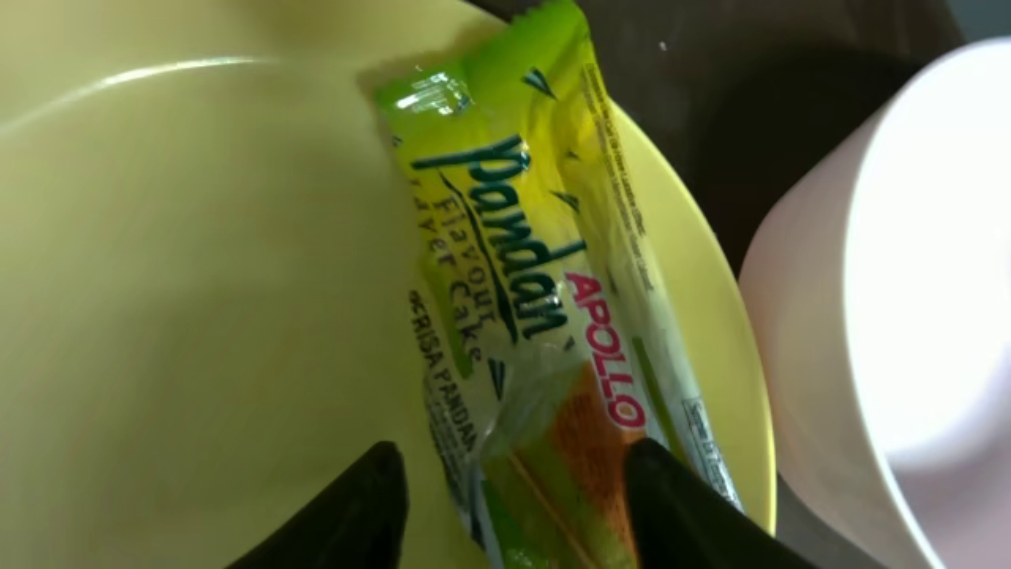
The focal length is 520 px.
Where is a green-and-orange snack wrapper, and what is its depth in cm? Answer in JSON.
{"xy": [559, 376], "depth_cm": 9.8}
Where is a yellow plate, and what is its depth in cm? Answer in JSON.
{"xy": [212, 372], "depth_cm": 10.2}
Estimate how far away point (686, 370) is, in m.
0.098
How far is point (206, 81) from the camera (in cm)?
10.4
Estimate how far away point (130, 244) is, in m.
0.101
